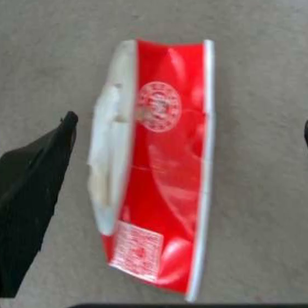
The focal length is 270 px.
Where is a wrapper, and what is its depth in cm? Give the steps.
Pixel: (160, 166)
Opposite edges: (88, 163), (211, 171)
Span in the image = sqrt((211 - 88)^2 + (171 - 163)^2) = 123 px
Actual span ≈ 9.8 cm
Depth = focal length * actual span / span in the image = 270 * 9.8 / 123 = 21.5 cm
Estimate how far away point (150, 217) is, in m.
0.21
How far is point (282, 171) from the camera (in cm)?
23.0
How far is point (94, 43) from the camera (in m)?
0.28
